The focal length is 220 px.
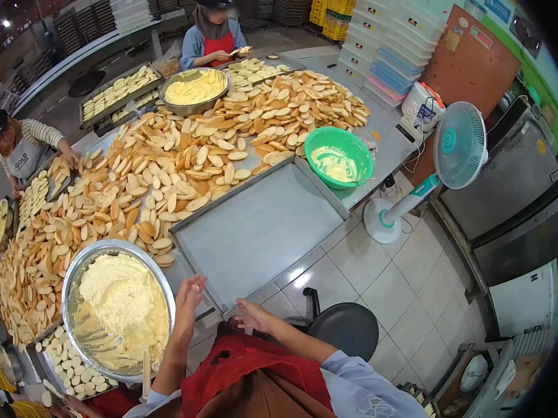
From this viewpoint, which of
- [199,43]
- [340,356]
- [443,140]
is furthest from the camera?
[199,43]

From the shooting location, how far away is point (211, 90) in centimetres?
95.0

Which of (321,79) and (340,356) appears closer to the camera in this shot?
(340,356)

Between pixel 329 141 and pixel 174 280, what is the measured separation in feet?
2.810

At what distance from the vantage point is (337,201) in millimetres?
882

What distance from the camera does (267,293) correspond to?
1272mm

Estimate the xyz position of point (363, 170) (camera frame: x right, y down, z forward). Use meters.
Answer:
(0.386, -0.174, 0.916)

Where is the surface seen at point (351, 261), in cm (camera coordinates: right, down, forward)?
(52.2, 37.7, 144.9)

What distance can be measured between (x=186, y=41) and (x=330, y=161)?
3.929 ft

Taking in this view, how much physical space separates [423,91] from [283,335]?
5.242 feet

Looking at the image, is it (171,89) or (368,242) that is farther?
(368,242)

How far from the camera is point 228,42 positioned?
1102mm

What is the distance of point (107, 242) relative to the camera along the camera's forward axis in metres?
0.546

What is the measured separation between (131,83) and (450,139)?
1876mm

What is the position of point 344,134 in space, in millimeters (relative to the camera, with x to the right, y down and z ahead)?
(313, -344, 934)

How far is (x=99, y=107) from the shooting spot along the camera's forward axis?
913 mm

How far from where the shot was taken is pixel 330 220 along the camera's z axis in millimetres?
867

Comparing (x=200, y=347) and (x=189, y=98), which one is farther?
(x=200, y=347)

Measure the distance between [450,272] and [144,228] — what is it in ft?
7.697

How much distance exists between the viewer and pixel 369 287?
1373 millimetres

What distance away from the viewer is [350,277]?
1.400 meters

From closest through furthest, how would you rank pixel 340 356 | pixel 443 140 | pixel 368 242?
pixel 340 356 → pixel 443 140 → pixel 368 242

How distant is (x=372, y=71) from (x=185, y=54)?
1260 millimetres
